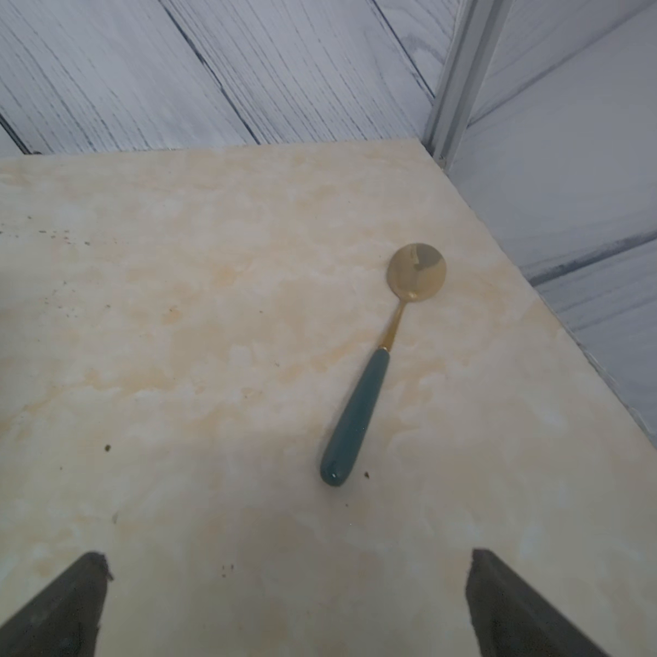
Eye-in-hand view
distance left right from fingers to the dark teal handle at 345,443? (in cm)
Probably 3 centimeters to the right.
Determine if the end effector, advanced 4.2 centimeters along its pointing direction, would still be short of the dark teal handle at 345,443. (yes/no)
Yes
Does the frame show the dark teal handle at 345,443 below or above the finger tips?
The dark teal handle at 345,443 appears above the finger tips in the frame.
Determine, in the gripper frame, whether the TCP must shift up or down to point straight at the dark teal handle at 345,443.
Go down.
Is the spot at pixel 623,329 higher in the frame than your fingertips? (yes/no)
Yes.
